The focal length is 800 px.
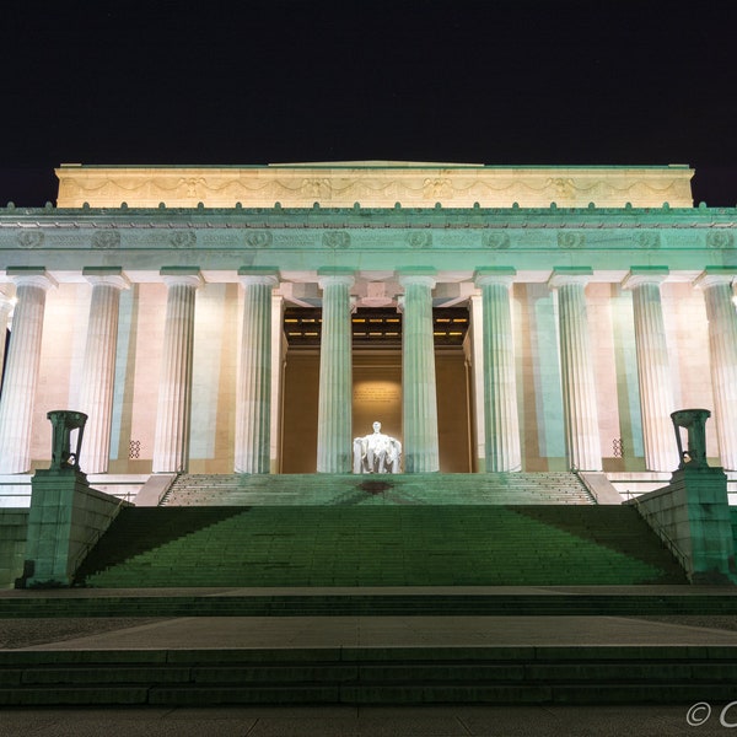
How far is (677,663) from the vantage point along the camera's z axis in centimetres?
1084

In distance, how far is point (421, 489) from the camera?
122 ft

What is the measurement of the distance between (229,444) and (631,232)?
26.0 meters

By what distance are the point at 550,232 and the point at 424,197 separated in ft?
28.9

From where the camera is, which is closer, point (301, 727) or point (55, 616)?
point (301, 727)

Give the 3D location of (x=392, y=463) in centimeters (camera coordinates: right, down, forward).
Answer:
(126, 499, 4200)

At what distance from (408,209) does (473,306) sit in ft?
27.5

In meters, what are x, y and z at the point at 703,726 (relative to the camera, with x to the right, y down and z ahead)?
(3.67, 3.93, 8.79)

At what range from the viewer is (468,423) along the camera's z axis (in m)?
60.0

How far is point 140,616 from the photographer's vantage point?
18.0 m

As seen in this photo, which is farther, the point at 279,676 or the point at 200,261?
the point at 200,261

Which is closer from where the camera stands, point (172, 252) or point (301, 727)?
point (301, 727)

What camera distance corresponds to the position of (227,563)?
2628 cm

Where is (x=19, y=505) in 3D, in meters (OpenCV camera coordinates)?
(-16.51, 6.47, 37.84)

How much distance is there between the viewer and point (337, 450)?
138 feet

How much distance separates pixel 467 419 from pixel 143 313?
26312mm

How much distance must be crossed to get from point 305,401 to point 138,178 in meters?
21.6

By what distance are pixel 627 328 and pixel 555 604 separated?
3421 cm

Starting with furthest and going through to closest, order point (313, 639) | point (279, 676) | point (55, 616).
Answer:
point (55, 616) > point (313, 639) > point (279, 676)

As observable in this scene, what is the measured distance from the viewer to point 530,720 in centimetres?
918

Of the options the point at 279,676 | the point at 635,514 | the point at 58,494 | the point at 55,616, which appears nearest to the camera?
the point at 279,676

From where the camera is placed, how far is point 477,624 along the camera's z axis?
15.0m

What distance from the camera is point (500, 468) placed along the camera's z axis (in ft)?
137
